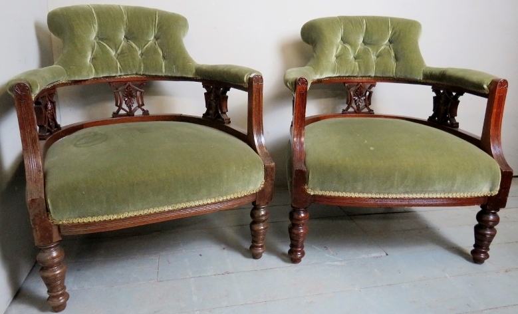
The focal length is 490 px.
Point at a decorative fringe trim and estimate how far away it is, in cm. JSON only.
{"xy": [156, 209], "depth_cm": 124.3}
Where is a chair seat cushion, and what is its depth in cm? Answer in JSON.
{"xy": [146, 171], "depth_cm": 120.3}
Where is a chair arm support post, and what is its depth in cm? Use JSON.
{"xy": [32, 167], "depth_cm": 116.6}
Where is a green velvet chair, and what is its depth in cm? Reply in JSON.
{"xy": [133, 138], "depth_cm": 135.4}
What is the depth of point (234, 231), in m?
1.705
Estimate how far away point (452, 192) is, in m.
1.369
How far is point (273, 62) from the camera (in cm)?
191.2
